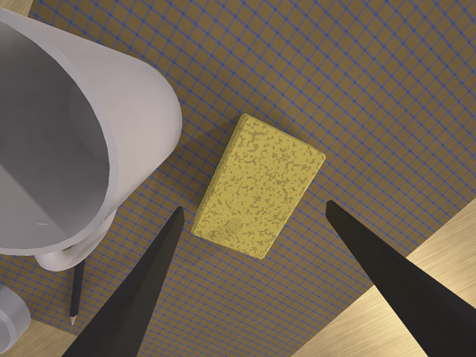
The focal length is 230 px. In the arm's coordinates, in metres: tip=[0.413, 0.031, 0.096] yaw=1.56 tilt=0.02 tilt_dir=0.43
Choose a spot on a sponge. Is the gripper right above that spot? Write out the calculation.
Sponge: pixel (255, 187)
Spot straight below the gripper: (250, 190)
Gap right in the picture ≈ 0.003 m
Gap up in the picture ≈ 0.002 m
Picture right, in the arm's axes = (cos(yaw), sin(yaw)) = (cos(1.56), sin(1.56)) = (0.011, 1.000)
Picture up, in the arm's axes = (-sin(yaw), cos(yaw)) = (-1.000, 0.011)
Move = gap right × picture right + gap up × picture up = 0.003 × (0.011, 1.000) + 0.002 × (-1.000, 0.011) = (-0.002, 0.003) m
Target = tip + move = (0.413, 0.031) + (-0.002, 0.003) = (0.411, 0.034) m
Length of the move = √((-0.002)² + 0.003²) = 0.004 m
Lined up (within 0.02 m)? 0.004 < 0.02, so yes
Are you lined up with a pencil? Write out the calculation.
Pencil: pixel (76, 290)
Spot straight below the gripper: (250, 190)
Gap right in the picture ≈ -0.167 m
Gap up in the picture ≈ -0.112 m
Picture right, in the arm's axes = (cos(yaw), sin(yaw)) = (cos(1.56), sin(1.56)) = (0.011, 1.000)
Picture up, in the arm's axes = (-sin(yaw), cos(yaw)) = (-1.000, 0.011)
Move = gap right × picture right + gap up × picture up = -0.167 × (0.011, 1.000) + (-0.112) × (-1.000, 0.011) = (0.110, -0.168) m
Target = tip + move = (0.413, 0.031) + (0.110, -0.168) = (0.523, -0.137) m
Length of the move = √(0.110² + (-0.168)²) = 0.201 m
Lined up (within 0.02 m)? 0.201 ≥ 0.02, so no
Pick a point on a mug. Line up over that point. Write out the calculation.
Mug: pixel (71, 138)
Spot straight below the gripper: (250, 190)
Gap right in the picture ≈ -0.126 m
Gap up in the picture ≈ 0.035 m
Picture right, in the arm's axes = (cos(yaw), sin(yaw)) = (cos(1.56), sin(1.56)) = (0.011, 1.000)
Picture up, in the arm's axes = (-sin(yaw), cos(yaw)) = (-1.000, 0.011)
Move = gap right × picture right + gap up × picture up = -0.126 × (0.011, 1.000) + 0.035 × (-1.000, 0.011) = (-0.036, -0.126) m
Target = tip + move = (0.413, 0.031) + (-0.036, -0.126) = (0.377, -0.095) m
Length of the move = √((-0.036)² + (-0.126)²) = 0.131 m
Already lined up (within 0.02 m)? 0.131 ≥ 0.02, so no
